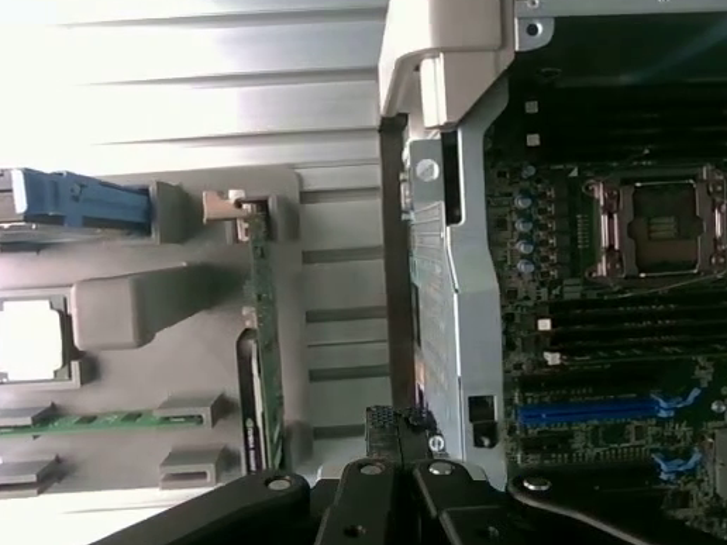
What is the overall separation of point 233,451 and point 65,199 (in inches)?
8.29

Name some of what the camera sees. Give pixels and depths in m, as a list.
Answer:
- gpu (261, 335): 0.292 m

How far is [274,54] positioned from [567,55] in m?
0.188

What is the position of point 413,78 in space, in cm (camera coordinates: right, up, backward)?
(2.1, 8.3, -23.3)

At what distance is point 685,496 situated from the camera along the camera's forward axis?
367 mm

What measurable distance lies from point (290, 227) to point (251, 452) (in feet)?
0.468

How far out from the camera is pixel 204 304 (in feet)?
1.184

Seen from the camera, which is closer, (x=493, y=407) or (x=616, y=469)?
(x=493, y=407)

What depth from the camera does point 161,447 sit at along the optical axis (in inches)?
14.62

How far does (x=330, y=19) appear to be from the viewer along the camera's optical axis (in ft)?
1.191

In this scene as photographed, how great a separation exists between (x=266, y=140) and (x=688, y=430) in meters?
0.340

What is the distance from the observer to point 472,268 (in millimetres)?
211

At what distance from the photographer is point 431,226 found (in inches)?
10.05

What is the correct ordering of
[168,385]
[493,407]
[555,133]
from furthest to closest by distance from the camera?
[168,385], [555,133], [493,407]

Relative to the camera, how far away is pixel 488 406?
20.8cm

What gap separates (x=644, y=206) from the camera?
13.85 inches

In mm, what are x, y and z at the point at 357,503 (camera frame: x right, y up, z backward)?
(-1, -39, -95)
